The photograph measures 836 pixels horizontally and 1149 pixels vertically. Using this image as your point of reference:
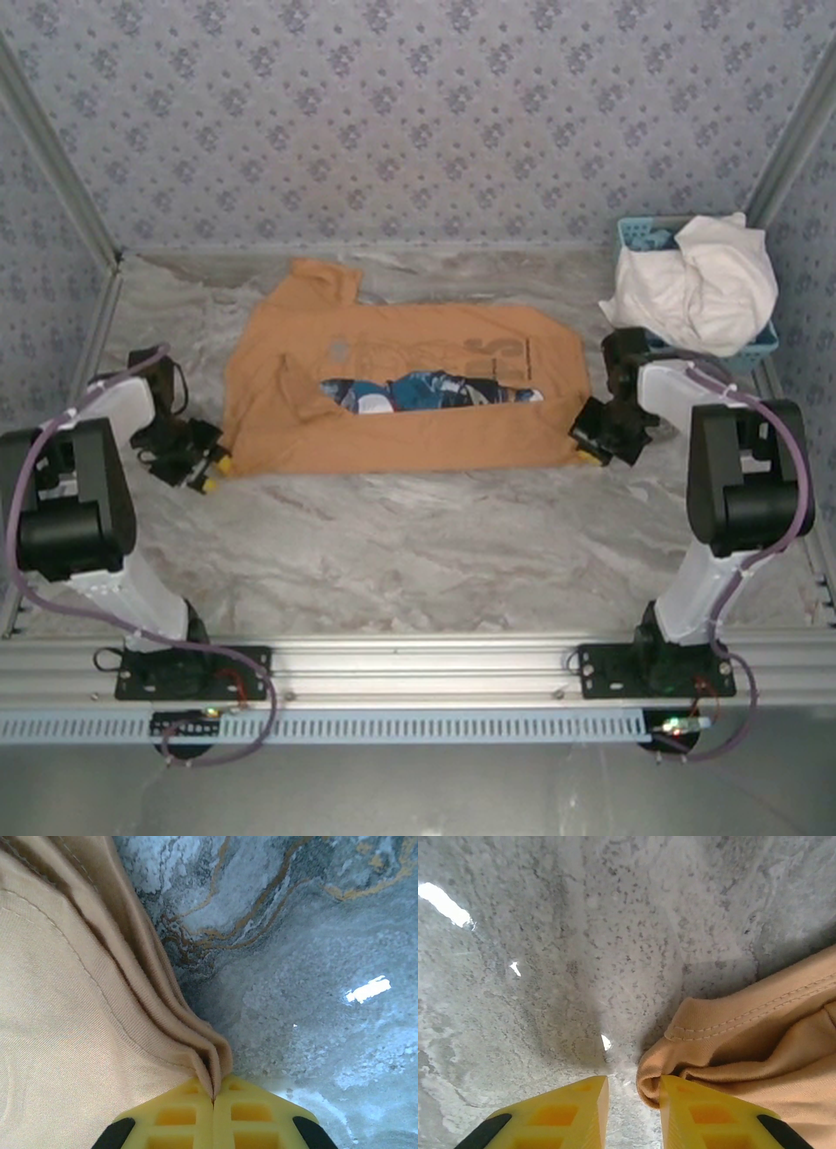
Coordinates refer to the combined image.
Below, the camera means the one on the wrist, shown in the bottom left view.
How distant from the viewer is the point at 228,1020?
81mm

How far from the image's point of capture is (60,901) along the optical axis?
70 millimetres

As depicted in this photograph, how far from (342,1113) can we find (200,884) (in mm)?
91

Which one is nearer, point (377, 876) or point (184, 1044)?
point (377, 876)

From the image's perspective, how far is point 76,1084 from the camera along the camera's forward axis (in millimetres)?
107

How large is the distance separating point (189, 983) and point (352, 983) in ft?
0.151

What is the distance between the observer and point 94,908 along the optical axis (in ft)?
0.226

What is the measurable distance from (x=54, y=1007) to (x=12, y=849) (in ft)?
0.160

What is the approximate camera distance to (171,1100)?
2.88 inches

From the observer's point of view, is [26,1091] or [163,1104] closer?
[163,1104]

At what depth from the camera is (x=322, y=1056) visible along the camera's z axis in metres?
0.081

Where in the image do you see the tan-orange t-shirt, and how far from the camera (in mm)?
[71,1005], 87 mm

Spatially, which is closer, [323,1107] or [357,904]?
[357,904]

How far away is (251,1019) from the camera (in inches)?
3.14

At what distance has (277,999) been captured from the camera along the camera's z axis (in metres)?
0.075

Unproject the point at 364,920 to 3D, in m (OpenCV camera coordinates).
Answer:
(0.038, -0.018, 0.061)

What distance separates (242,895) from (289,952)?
2.0 cm

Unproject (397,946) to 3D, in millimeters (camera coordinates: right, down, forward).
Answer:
(47, -12, 63)
